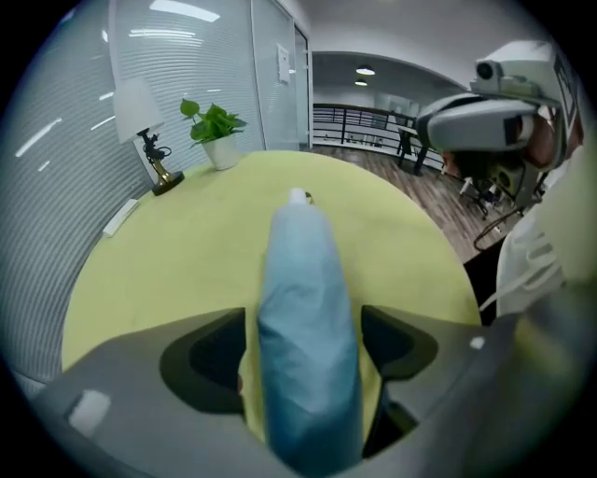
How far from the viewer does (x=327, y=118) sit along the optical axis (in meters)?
2.54

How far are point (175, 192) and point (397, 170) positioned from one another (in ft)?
9.25

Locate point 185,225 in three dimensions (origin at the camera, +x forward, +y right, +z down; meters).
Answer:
(0.220, -0.218, -0.024)

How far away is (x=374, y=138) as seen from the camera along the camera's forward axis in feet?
8.22

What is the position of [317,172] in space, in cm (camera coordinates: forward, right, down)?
(33.0, 4.1, -16.5)

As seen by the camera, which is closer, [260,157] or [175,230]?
[175,230]

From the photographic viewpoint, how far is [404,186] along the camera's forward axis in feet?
5.36

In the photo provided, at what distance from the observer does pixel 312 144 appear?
113.07 inches

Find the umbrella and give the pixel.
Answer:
(306, 317)

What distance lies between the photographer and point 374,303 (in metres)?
0.13

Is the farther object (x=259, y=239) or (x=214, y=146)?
(x=214, y=146)

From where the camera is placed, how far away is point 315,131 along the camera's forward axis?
290.3cm

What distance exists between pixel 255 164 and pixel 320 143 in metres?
3.36

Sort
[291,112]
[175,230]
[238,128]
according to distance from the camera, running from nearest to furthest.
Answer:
1. [175,230]
2. [238,128]
3. [291,112]

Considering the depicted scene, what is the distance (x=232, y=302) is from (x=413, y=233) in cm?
26.9

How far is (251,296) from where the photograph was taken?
0.447ft

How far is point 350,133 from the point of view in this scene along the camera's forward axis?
2.66 m

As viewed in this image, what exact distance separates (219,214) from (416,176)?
9.307 ft
